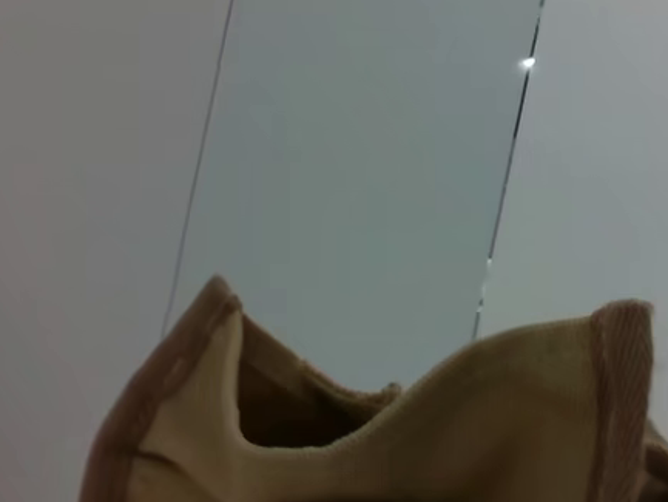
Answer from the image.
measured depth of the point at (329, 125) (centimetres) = 68.0
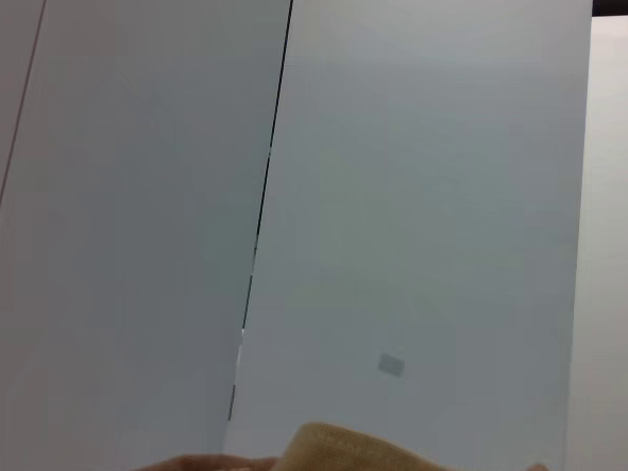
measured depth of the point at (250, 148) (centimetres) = 84.4
